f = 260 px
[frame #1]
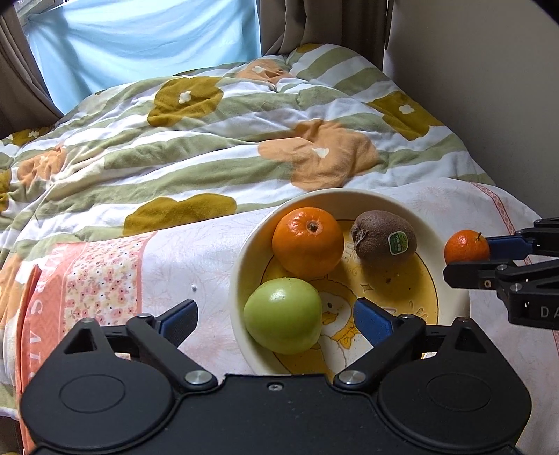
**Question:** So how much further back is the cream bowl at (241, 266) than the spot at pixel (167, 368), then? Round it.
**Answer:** Roughly 5 in.

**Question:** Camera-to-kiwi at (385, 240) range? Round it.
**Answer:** Roughly 8 in.

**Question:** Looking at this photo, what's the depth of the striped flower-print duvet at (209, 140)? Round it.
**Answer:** Roughly 24 in.

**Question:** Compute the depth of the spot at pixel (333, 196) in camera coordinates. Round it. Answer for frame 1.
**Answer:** Roughly 9 in.

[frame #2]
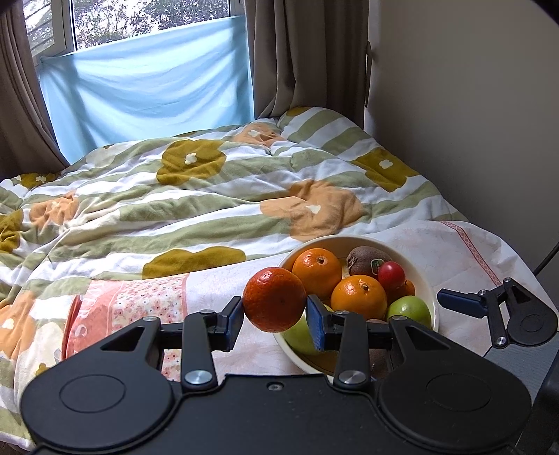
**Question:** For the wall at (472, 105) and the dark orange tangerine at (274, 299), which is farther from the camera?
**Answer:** The wall.

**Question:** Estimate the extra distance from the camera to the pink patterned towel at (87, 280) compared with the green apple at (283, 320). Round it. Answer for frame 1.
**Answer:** Roughly 3 in.

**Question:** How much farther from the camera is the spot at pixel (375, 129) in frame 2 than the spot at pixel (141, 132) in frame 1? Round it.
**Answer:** 22 in.

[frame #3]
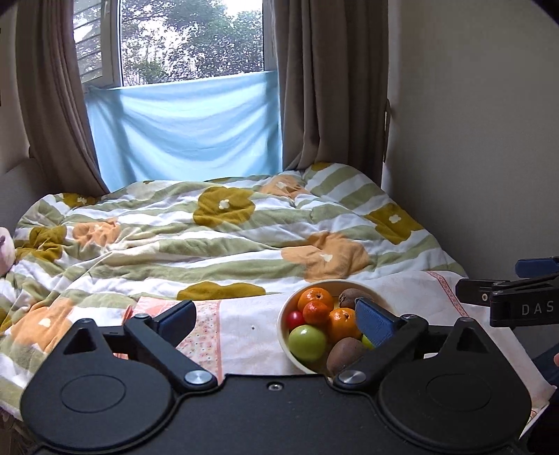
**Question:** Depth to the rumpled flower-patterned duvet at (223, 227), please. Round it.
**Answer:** Roughly 37 in.

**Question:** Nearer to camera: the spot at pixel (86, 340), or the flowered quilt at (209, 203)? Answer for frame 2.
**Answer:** The spot at pixel (86, 340).

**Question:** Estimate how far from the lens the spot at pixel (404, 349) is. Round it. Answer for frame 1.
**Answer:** Roughly 3 in.

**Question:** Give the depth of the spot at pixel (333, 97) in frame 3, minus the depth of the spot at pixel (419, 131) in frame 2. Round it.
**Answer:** 7 in.

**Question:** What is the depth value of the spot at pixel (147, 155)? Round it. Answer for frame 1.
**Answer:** Roughly 23 in.

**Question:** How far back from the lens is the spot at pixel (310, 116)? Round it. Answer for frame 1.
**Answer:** Roughly 25 in.

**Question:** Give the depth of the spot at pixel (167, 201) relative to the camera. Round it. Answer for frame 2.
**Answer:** Roughly 28 in.

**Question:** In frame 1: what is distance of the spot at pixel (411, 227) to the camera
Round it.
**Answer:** Roughly 8 in.

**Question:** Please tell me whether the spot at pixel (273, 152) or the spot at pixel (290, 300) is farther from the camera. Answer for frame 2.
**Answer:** The spot at pixel (273, 152).

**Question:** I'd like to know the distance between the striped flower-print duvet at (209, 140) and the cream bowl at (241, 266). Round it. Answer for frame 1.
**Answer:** Roughly 20 in.

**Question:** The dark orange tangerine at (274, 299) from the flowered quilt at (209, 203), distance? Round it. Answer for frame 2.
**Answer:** Roughly 25 in.

